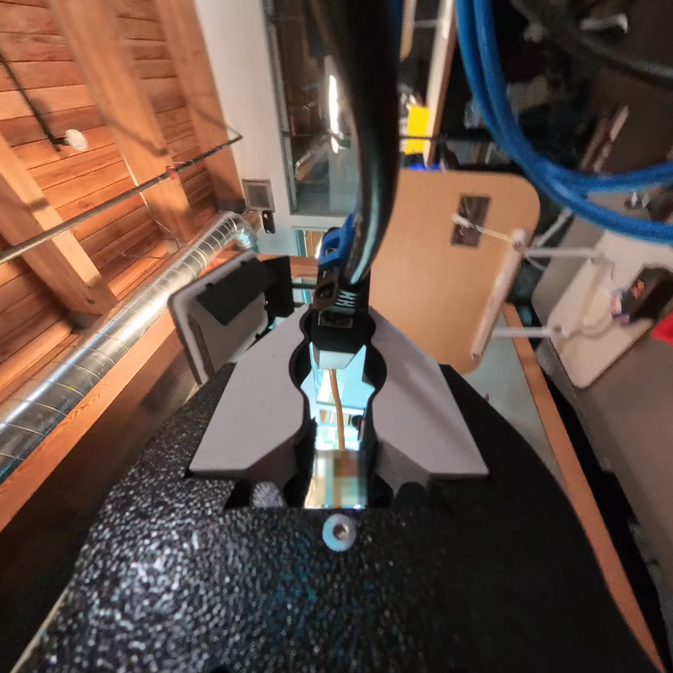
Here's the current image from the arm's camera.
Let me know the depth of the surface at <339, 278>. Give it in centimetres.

10.0

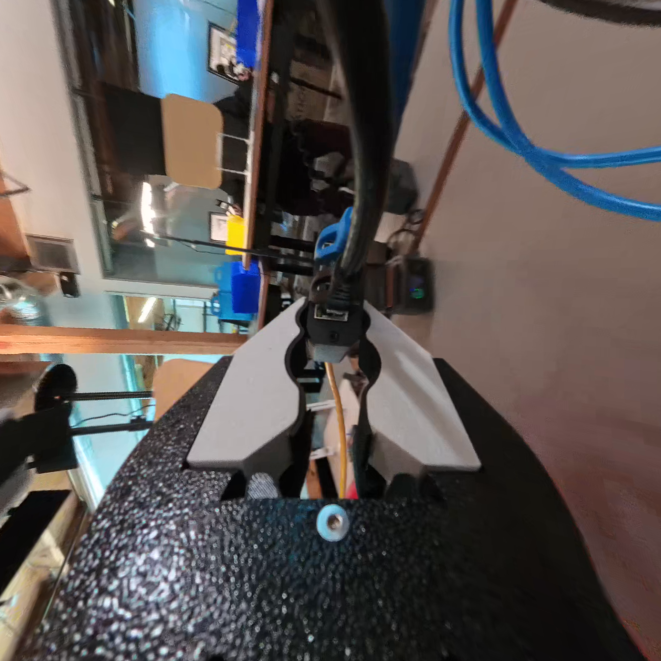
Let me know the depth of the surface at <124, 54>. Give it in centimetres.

256.8

